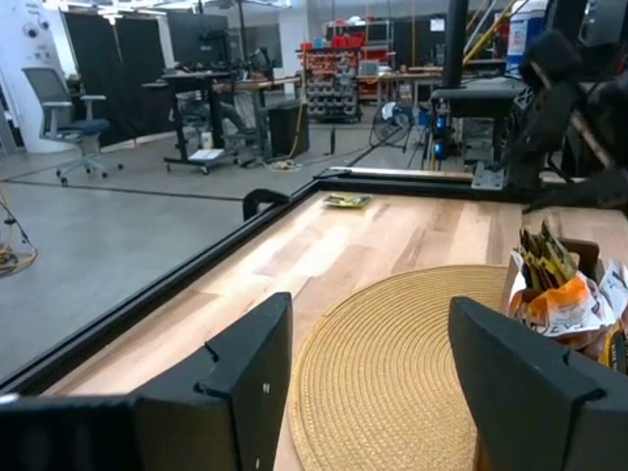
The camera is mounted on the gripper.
> Report the depth value at the surface at (275, 300). Answer in meters. Number only.
0.10
> How far is the surface at (520, 130) to the surface at (20, 259) (meters)? Number only.
2.73
> How far off is the surface at (177, 26) from whoever took this picture (meters)? Number only.
3.88
> How far is the surface at (56, 76) from where the picture was taken (meters)? Number only.
3.96
> So how far is the surface at (275, 300) from the surface at (355, 56) (meters)? Number only.
4.84
